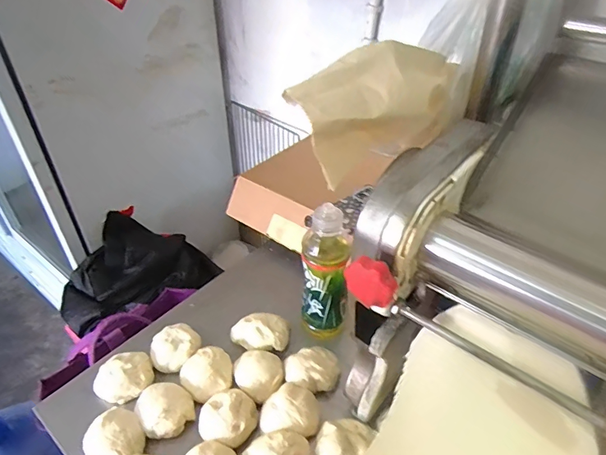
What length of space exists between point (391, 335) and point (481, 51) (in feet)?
1.102

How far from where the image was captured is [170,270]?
3.623 feet

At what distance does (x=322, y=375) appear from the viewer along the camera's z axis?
60.2 cm

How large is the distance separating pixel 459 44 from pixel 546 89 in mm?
106

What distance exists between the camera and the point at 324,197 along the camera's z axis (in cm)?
98.7

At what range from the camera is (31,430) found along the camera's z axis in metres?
0.972

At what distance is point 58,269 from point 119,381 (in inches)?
45.55

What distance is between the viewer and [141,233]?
3.763 ft

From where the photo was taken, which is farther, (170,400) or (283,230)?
(283,230)

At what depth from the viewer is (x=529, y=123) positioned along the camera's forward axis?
45.9 cm

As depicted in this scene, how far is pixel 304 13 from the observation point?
41.71 inches

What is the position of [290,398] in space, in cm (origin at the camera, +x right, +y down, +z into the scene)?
(-1.6, 22.0, 56.6)

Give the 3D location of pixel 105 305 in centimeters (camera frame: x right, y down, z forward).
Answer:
(-46.7, 18.4, 104.0)

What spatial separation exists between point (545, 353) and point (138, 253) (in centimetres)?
95.6

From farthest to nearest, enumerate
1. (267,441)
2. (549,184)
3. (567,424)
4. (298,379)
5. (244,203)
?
1. (244,203)
2. (298,379)
3. (267,441)
4. (549,184)
5. (567,424)

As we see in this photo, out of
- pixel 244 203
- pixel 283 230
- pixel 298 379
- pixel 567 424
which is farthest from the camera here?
pixel 244 203

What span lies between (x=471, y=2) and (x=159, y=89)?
2.900ft

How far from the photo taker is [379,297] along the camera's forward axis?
35.6 cm

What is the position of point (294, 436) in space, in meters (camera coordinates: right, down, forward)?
(-0.011, 0.257, 0.541)

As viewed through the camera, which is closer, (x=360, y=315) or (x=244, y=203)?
(x=360, y=315)

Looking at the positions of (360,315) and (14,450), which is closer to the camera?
(360,315)

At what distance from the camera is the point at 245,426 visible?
559 mm

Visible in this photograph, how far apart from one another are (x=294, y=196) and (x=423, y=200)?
61.1 centimetres
